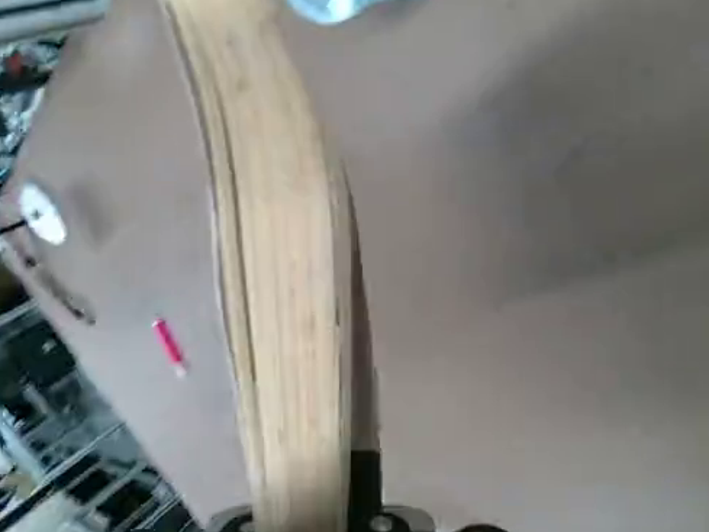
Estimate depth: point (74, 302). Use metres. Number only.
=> 1.407
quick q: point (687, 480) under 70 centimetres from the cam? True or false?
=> true
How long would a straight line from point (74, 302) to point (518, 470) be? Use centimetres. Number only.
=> 119.2
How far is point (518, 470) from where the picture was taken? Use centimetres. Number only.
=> 61.5
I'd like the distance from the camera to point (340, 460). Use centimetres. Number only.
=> 9.4
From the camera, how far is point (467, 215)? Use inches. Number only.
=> 19.4
